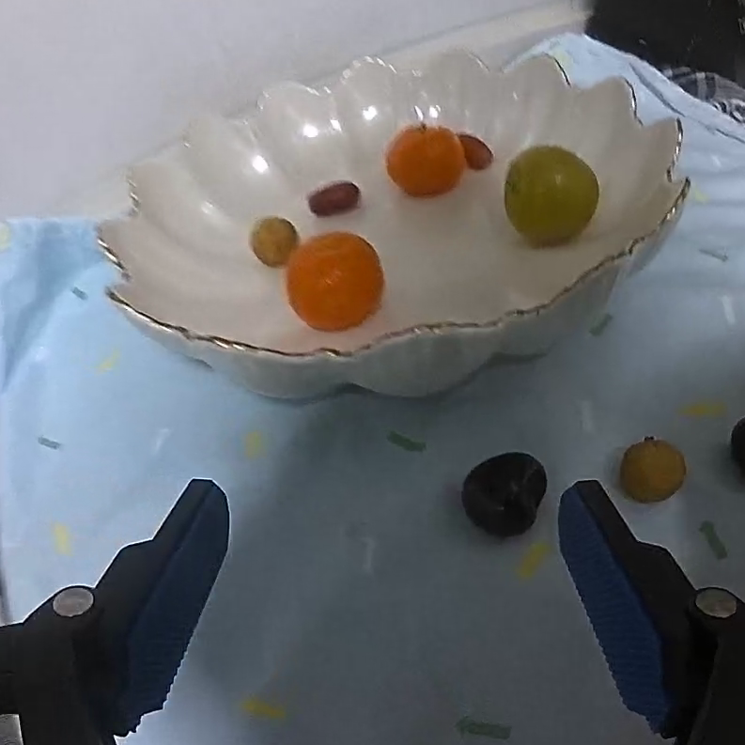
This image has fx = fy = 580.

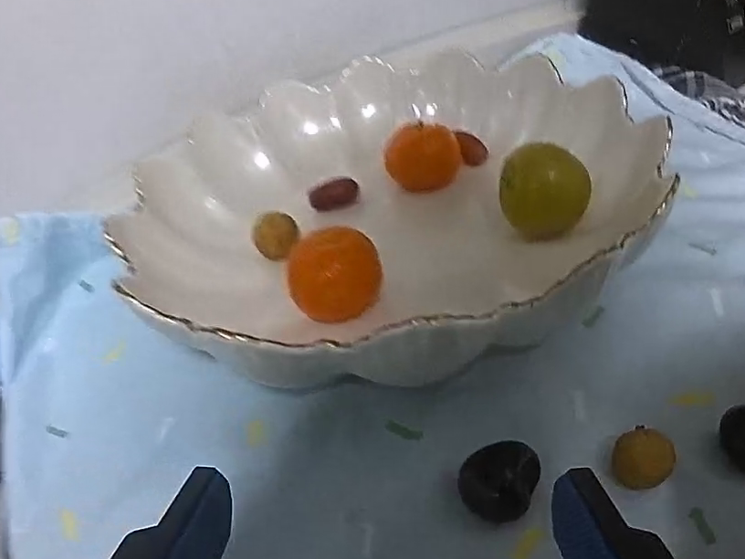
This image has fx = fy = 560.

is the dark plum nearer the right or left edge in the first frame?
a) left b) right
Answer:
b
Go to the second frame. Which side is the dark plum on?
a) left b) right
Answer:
b
